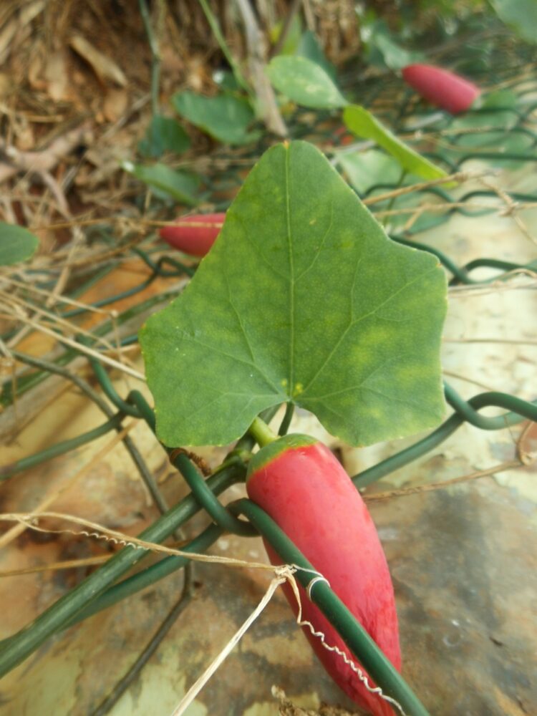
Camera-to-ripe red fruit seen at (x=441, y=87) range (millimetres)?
approx. 491 mm
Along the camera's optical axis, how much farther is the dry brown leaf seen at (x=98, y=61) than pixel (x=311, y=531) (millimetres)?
approx. 283 mm
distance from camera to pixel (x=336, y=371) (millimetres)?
approx. 253 mm
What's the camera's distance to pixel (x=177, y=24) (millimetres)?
approx. 555 mm
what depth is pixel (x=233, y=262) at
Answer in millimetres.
approx. 251 mm
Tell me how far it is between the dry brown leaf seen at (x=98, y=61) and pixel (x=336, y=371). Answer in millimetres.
approx. 341 mm
